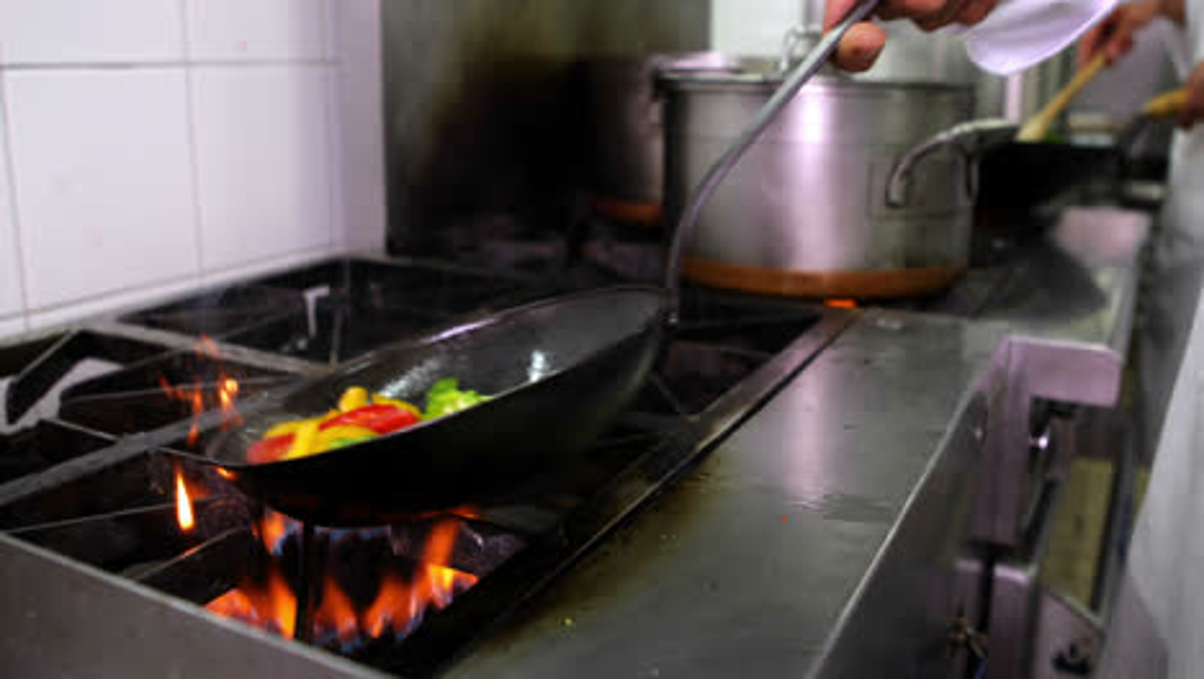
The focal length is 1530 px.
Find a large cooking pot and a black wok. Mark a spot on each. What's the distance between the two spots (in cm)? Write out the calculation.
Large cooking pot: pixel (827, 183), depth ≈ 167.0 cm
Black wok: pixel (482, 441), depth ≈ 104.0 cm
Offset across the image ≈ 40.6 cm
Depth offset = 167.0 - 104.0 = 63.0 cm
Total distance = sqrt(offset across the image^2 + depth offset^2) = sqrt(40.6^2 + 63.0^2) = 74.9 cm
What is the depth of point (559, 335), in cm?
137.2
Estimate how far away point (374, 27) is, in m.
1.877
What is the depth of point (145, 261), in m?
1.655
